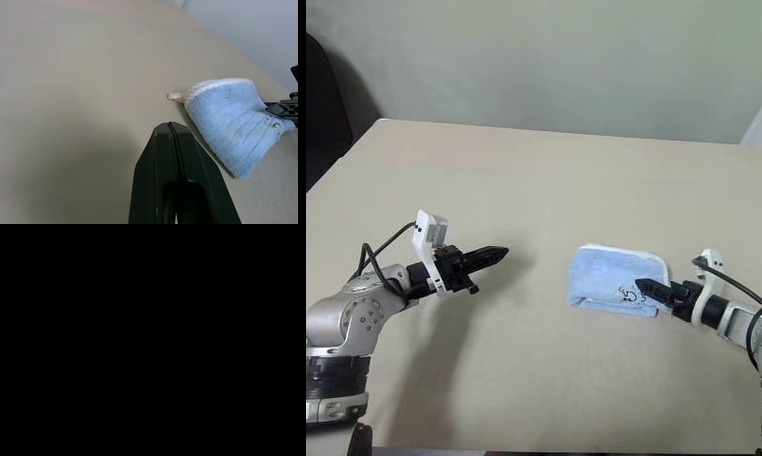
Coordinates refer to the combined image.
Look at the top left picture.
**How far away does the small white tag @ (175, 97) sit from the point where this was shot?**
22.5 centimetres.

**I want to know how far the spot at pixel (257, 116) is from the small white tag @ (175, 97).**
10.4 centimetres.

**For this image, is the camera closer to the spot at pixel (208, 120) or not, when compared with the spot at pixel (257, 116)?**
Yes.

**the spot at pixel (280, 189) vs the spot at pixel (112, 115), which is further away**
The spot at pixel (280, 189).

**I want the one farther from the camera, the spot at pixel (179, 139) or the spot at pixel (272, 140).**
The spot at pixel (272, 140).

